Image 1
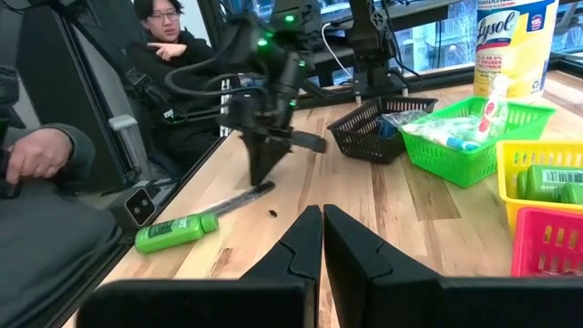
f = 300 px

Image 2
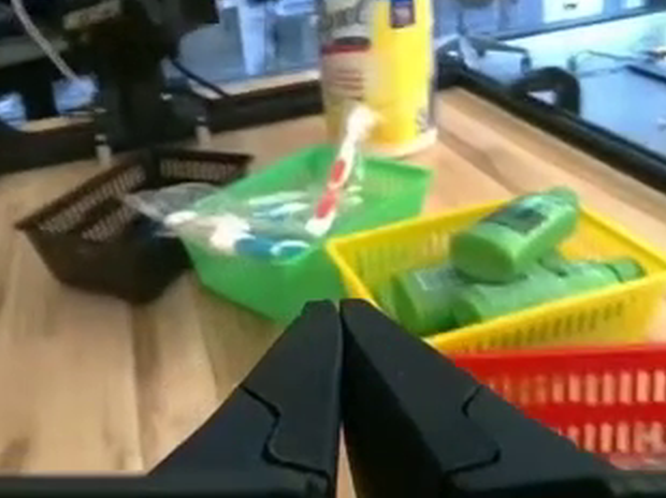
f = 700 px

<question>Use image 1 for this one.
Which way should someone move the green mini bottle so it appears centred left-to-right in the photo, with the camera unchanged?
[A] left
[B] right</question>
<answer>B</answer>
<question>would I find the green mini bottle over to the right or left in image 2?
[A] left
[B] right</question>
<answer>B</answer>
